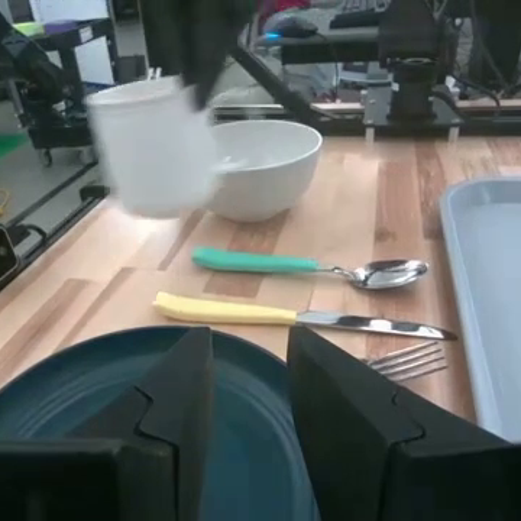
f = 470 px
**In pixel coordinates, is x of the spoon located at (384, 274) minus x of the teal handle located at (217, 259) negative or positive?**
positive

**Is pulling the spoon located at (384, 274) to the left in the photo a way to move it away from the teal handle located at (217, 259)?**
no

